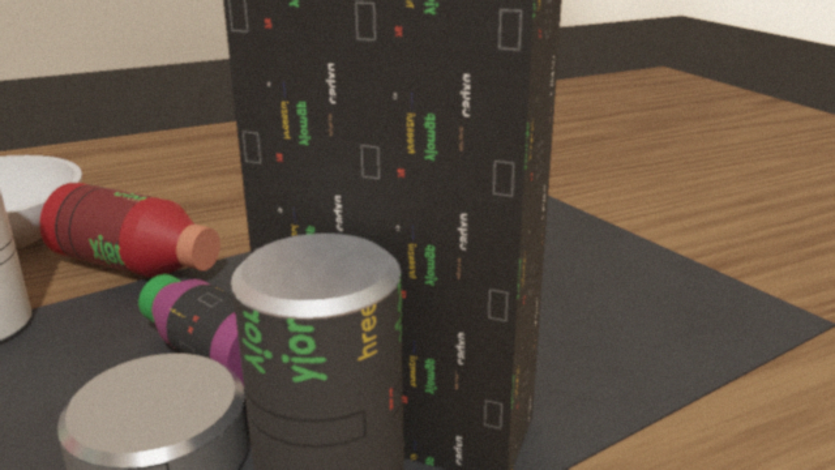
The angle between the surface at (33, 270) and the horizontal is 0 degrees.
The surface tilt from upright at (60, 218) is 28 degrees.
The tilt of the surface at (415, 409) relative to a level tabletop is 90 degrees.
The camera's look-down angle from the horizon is 25 degrees.
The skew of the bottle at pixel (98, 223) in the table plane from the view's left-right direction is 25 degrees.
